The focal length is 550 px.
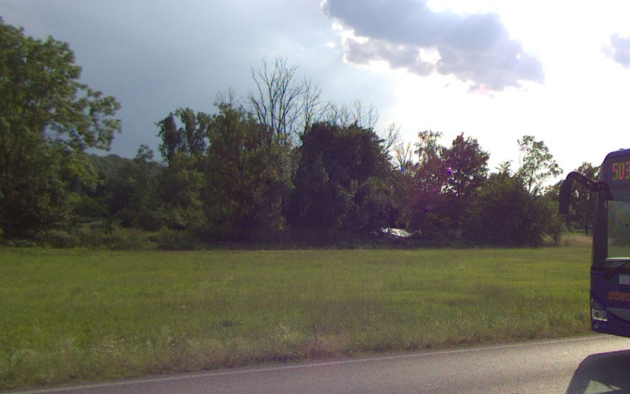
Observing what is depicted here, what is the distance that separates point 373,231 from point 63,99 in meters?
27.7

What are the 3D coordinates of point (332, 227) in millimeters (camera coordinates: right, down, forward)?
(1627, 2596, 48475)

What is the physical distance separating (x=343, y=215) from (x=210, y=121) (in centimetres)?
1733

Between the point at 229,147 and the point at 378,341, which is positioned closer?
the point at 378,341

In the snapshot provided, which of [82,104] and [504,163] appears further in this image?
[504,163]

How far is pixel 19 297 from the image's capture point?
14.5 m

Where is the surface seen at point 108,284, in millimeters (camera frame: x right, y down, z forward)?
(-6494, 2720, 18547)

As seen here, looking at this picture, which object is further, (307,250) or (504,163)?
(504,163)

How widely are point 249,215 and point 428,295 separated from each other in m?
32.2

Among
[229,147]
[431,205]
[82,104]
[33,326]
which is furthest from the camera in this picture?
[431,205]

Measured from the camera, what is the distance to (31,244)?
35011 mm

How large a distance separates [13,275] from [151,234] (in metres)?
19.8

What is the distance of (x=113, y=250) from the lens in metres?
33.5

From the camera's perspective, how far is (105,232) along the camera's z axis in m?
38.9

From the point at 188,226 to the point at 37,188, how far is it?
11.2 m

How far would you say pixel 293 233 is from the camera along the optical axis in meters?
46.8

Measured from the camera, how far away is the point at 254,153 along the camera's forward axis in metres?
45.5

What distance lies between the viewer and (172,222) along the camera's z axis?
46.4m

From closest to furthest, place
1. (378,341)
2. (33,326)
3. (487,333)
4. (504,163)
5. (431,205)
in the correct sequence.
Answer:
1. (378,341)
2. (487,333)
3. (33,326)
4. (431,205)
5. (504,163)

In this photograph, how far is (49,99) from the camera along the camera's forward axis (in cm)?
3480

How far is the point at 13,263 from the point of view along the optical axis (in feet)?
80.3

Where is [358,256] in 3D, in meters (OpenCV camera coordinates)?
(2.68, 3.47, 32.89)

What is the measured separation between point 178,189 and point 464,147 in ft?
109
